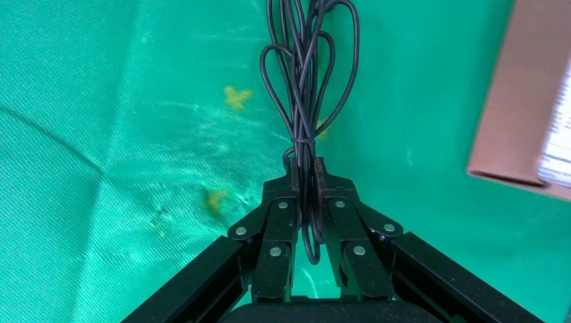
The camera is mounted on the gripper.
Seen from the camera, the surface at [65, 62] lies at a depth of 13.8 cm.
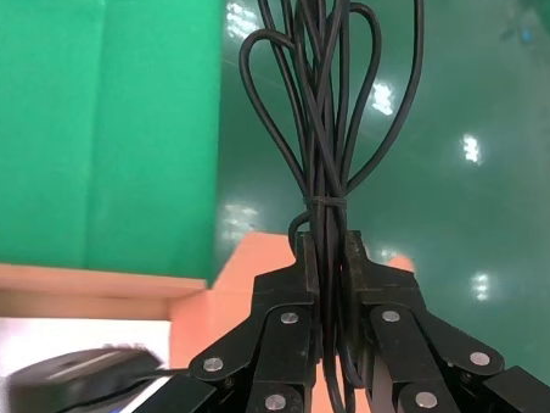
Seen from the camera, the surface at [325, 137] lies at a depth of 14.5 cm.
